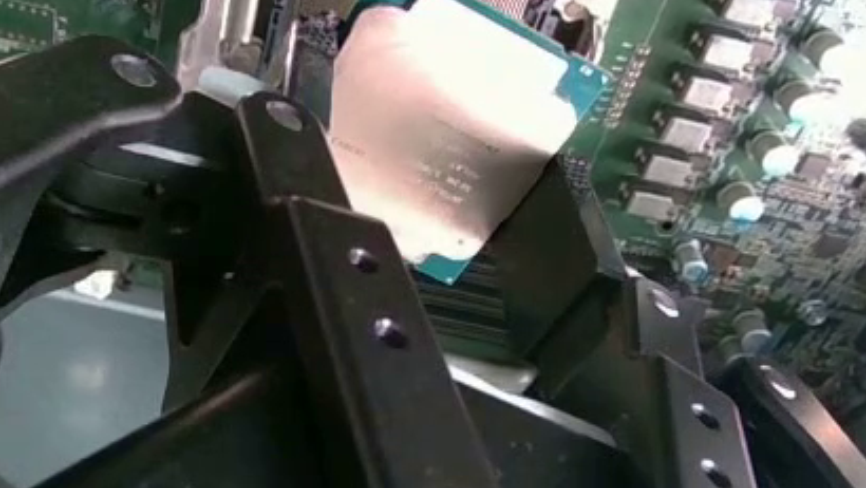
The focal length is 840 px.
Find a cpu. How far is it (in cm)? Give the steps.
Location: (453, 136)
Opposite edges: (334, 65), (533, 185)
Span in pixels = √((533 − 334)² + (185 − 65)²) = 232 px
Physical span ≈ 4.3 cm
Depth = focal length × physical span ÷ span in pixels = 840 × 4.3 ÷ 232 = 15.6 cm
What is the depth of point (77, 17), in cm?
19.0
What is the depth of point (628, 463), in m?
0.090
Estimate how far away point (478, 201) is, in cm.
15.6
